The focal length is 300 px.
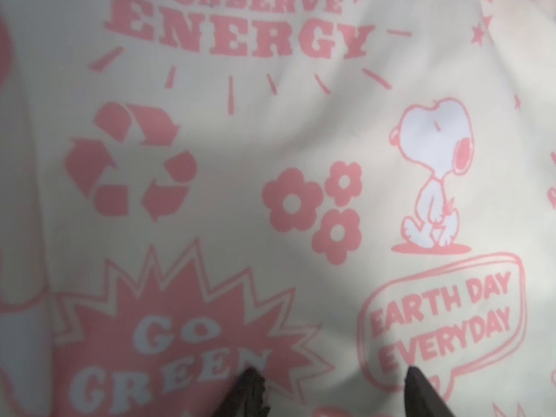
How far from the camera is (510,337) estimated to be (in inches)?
3.91

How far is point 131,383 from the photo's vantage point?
9.2cm

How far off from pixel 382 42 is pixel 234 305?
9.2 cm

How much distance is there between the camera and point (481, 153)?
0.096 meters

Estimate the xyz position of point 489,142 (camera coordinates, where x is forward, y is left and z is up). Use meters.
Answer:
(0.096, -0.076, 0.022)

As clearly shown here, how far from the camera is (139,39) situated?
0.307 feet

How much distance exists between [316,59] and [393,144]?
3.5 cm

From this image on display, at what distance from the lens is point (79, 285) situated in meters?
0.092

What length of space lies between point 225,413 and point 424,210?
0.081 m

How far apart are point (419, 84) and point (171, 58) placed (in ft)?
0.254

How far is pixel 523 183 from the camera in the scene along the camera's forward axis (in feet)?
0.323

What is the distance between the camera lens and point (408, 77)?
95 mm

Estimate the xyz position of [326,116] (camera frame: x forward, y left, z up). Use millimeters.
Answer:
(94, -16, 27)

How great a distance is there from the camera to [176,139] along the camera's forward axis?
93 millimetres

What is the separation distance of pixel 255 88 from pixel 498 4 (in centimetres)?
9.2

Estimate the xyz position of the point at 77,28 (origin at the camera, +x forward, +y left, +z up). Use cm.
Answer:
(9.3, 5.3, 4.6)

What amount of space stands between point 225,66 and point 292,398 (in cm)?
9.9

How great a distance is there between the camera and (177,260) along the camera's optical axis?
0.094 metres
